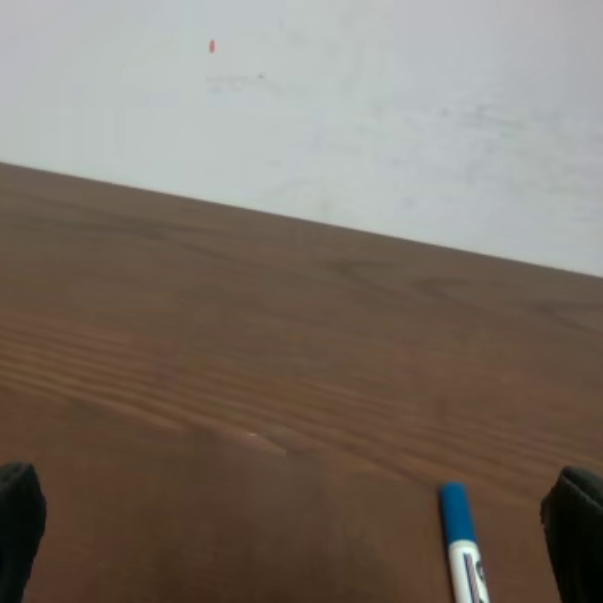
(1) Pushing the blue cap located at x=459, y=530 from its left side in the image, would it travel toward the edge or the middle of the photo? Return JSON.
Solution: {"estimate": "the edge"}
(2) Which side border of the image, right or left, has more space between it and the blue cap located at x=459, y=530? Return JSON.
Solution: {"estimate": "left"}
